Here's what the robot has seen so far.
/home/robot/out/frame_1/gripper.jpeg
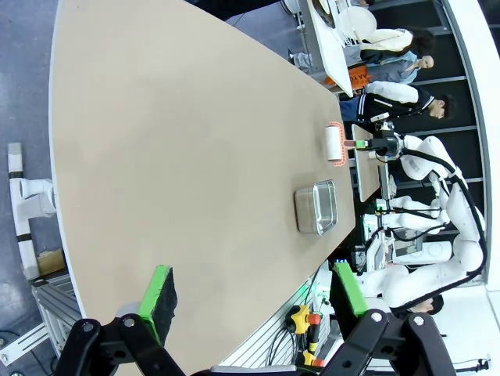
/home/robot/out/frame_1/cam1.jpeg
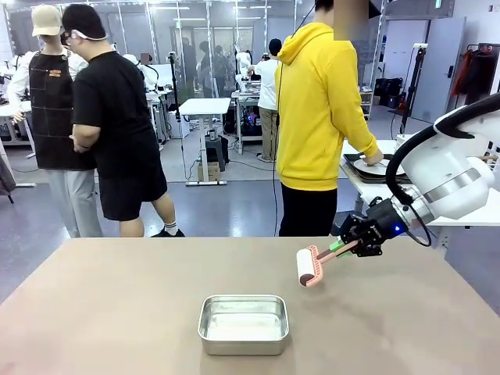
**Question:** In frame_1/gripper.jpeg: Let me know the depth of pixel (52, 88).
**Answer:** I'd say 0.225 m.

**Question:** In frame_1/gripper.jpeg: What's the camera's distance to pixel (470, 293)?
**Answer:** That's 2.981 m.

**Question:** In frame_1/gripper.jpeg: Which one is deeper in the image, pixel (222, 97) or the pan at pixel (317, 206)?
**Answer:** Looks like the pan at pixel (317, 206).

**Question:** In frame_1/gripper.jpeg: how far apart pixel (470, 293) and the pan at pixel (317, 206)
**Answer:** I get 4.038 m.

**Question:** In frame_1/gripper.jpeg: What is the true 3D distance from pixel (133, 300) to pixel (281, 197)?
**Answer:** That's roughly 0.402 m.

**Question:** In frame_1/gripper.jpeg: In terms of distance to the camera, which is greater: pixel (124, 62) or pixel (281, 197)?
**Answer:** Pixel (281, 197) sits farther back.

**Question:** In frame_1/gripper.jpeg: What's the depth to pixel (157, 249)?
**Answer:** It's about 0.329 m away.

